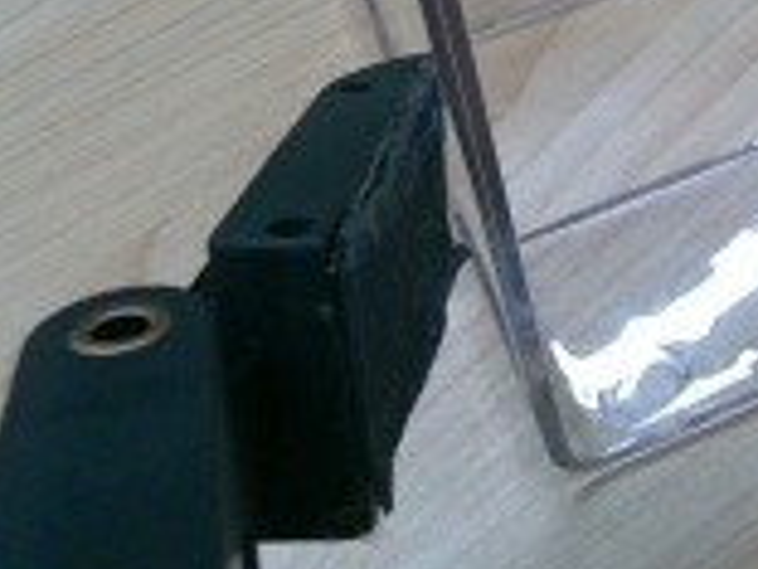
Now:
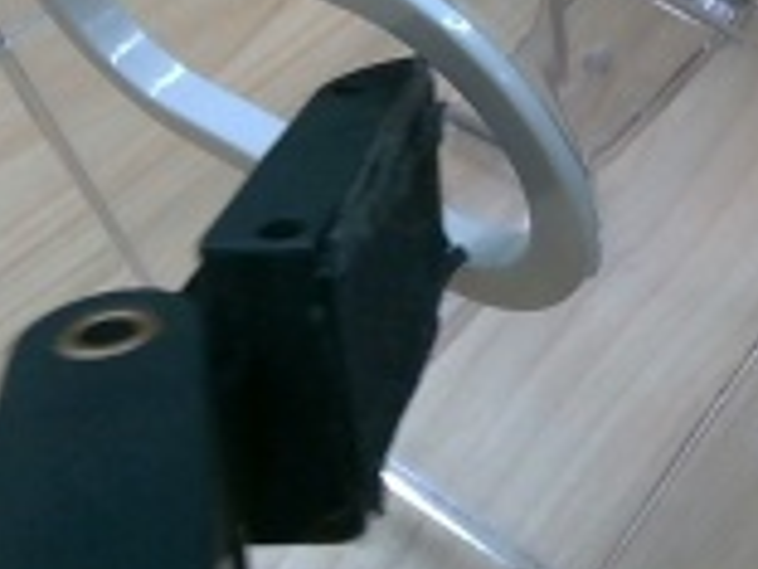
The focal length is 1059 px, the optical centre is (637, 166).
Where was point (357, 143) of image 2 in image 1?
on the gripper
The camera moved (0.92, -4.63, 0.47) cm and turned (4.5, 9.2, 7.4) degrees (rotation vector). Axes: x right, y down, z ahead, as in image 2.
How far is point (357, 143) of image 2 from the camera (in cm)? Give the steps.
Same point in image 1: it moves with the camera, so can't triangulate
Estimated depth ≈ 8.6 cm
